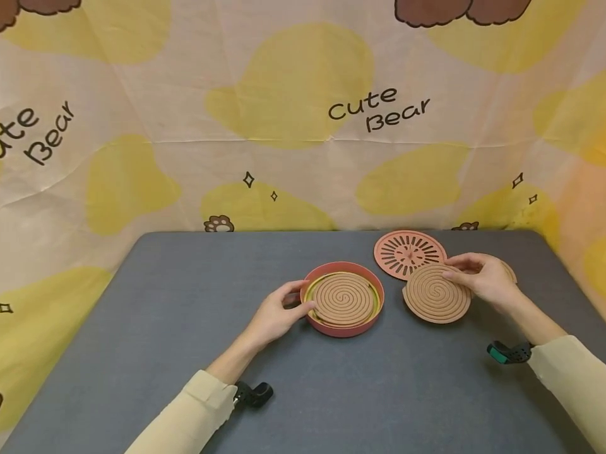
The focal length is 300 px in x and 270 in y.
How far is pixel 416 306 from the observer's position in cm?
54.7

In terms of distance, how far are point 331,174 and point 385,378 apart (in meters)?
0.45

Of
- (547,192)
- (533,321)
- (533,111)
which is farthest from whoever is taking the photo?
(547,192)

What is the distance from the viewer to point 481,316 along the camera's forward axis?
21.41 inches

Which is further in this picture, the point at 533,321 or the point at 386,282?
the point at 386,282

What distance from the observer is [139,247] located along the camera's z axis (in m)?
0.76

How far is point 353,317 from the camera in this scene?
55.4 cm

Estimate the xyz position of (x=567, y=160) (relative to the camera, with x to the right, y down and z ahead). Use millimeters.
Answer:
(546, -153, 573)

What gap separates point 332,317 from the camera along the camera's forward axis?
0.56 metres

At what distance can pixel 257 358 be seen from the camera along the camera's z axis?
53.5cm

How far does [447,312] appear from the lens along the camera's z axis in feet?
1.70

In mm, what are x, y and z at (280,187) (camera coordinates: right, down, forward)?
(-51, -101, 690)

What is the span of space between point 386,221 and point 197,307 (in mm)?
483

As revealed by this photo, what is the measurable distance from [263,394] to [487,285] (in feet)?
1.32

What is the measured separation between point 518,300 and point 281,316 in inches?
14.73

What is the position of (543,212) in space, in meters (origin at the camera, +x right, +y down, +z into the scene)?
(0.587, -0.041, 0.683)

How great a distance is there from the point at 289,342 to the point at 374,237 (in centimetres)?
36.1

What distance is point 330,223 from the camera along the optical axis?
0.77m

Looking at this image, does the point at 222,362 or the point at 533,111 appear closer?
the point at 222,362

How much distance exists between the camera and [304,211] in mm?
734

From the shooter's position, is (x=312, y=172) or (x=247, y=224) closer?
(x=312, y=172)

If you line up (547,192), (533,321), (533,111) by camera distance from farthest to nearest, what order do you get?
1. (547,192)
2. (533,111)
3. (533,321)

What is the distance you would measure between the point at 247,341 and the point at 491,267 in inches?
16.41
